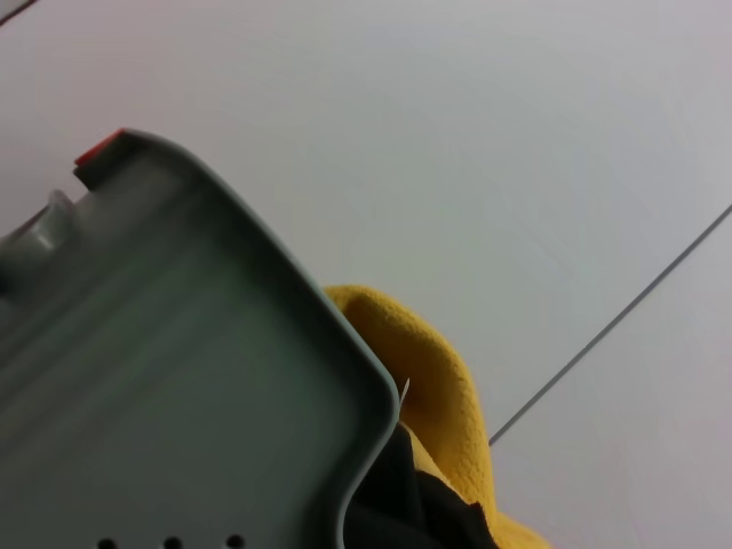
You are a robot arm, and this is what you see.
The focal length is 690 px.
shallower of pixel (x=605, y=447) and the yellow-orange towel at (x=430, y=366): the yellow-orange towel at (x=430, y=366)
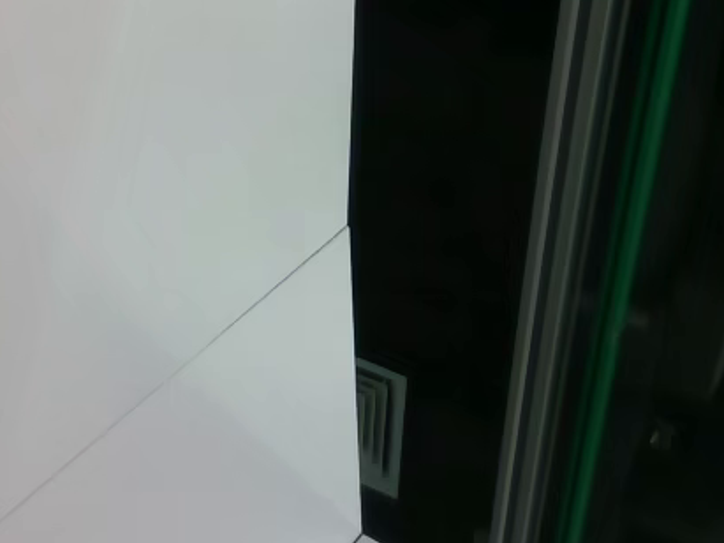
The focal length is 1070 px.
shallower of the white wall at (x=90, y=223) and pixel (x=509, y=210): the white wall at (x=90, y=223)
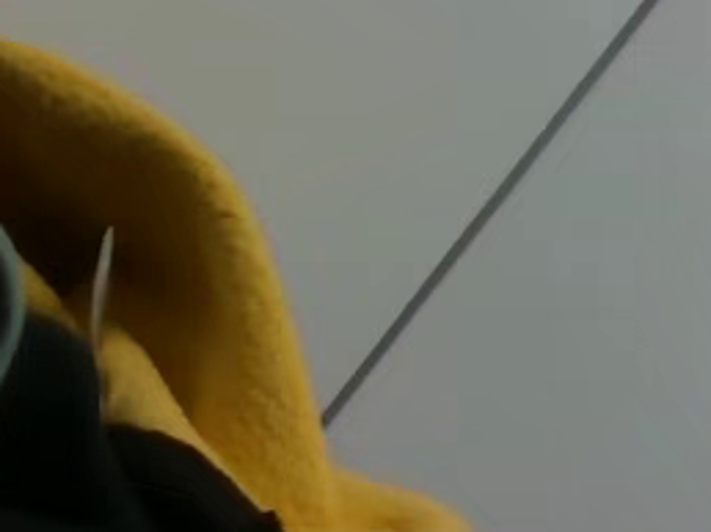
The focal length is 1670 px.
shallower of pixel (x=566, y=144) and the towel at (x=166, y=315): the towel at (x=166, y=315)
